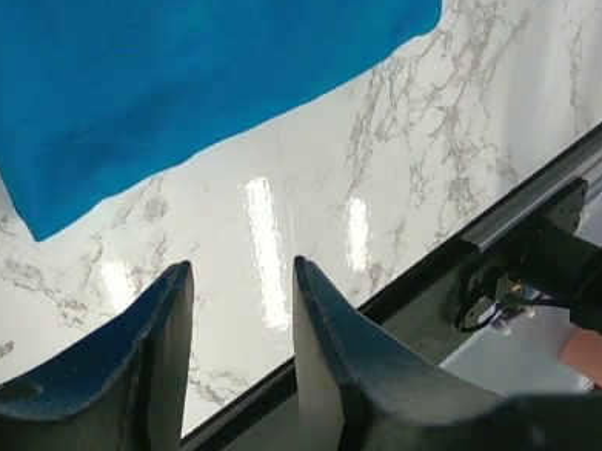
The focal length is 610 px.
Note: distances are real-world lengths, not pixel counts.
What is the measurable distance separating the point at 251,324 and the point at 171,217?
10.9 centimetres

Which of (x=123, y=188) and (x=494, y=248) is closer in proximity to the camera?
(x=123, y=188)

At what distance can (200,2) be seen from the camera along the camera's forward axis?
0.803ft

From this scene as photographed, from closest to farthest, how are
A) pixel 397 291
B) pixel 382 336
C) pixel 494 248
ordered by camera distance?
1. pixel 382 336
2. pixel 397 291
3. pixel 494 248

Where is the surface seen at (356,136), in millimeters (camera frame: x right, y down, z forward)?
(33, -54, 367)

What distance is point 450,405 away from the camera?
0.068m

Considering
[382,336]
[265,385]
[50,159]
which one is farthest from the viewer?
[265,385]

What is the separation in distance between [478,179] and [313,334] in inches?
16.58

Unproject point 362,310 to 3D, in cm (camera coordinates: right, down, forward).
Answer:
(4.6, 6.4, 47.2)

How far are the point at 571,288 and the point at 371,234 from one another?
9.29 inches

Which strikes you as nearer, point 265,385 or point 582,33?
point 265,385

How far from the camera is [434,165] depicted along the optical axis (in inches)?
17.46

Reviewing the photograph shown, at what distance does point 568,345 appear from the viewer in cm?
87.2

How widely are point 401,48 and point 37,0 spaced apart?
222 millimetres

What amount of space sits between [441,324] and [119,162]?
1.306 ft

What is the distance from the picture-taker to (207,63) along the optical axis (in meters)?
0.258

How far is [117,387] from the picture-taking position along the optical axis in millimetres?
72

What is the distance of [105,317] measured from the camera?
11.59 inches

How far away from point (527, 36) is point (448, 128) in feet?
0.318

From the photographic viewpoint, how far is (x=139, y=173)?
0.246 m

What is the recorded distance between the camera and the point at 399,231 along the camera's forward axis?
450mm

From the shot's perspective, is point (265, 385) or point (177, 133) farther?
point (265, 385)

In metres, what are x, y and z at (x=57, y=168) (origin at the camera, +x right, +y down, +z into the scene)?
(-0.093, -0.022, 0.222)
